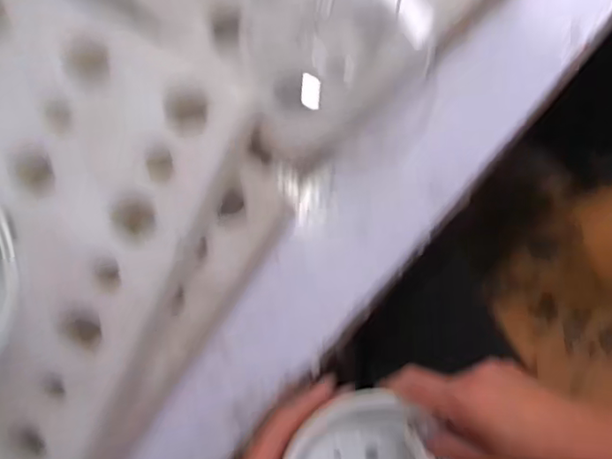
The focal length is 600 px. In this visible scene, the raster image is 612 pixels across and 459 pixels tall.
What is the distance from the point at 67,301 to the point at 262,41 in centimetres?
18.9

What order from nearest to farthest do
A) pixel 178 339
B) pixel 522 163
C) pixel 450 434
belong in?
pixel 450 434 → pixel 178 339 → pixel 522 163

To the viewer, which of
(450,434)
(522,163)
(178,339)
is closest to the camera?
(450,434)

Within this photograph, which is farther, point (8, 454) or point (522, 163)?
point (522, 163)

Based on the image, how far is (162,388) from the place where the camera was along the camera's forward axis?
0.389 meters

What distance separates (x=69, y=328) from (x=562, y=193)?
39.09 inches

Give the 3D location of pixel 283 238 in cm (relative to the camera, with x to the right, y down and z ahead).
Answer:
(-1.3, 0.8, 41.0)

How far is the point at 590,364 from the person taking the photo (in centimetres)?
104.8

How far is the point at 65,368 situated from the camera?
1.119ft

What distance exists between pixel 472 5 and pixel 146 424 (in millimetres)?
342

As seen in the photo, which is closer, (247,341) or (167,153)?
(167,153)

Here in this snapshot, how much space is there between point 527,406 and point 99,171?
277 millimetres

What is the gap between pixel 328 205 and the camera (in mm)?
414

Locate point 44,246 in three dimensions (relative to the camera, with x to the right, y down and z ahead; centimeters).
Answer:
(-13.9, 1.1, 35.2)

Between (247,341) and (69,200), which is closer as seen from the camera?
(69,200)

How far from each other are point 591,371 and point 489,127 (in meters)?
0.823

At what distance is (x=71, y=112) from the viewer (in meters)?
0.364

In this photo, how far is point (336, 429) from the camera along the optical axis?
14.95 inches

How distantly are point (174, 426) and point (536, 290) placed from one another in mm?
886

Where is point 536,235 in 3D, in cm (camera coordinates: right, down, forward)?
(45.1, 1.2, 111.8)

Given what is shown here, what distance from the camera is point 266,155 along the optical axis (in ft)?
1.312

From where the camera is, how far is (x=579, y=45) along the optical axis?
0.413 metres

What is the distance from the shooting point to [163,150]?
0.357m
